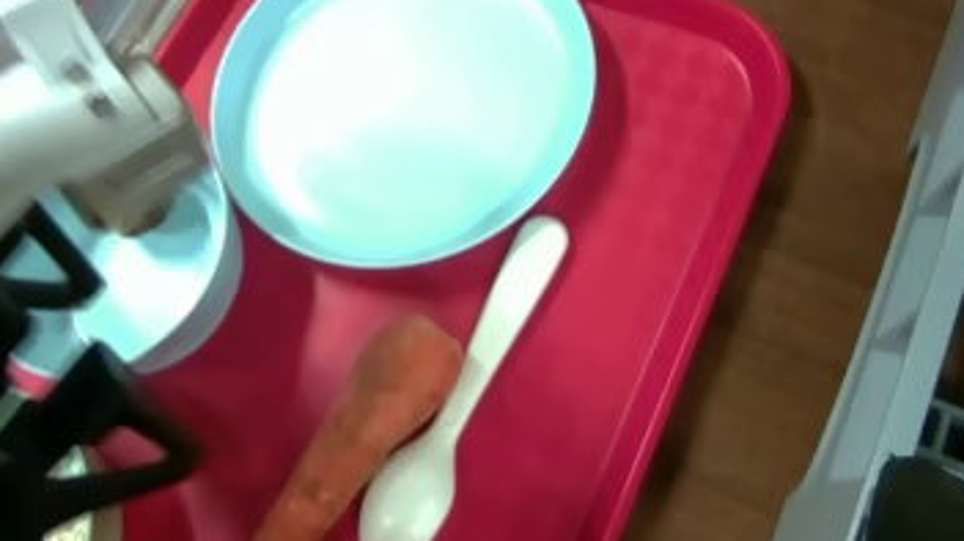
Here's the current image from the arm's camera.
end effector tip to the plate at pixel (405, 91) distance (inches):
13.6
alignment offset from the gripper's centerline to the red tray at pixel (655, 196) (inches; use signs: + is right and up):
[+3.5, -3.9]
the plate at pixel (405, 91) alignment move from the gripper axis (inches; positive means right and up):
[-0.9, -2.9]
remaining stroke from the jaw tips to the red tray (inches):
11.0
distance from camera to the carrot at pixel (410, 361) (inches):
13.4
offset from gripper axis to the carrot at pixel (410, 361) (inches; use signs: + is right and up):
[-0.6, -5.4]
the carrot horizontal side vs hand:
left
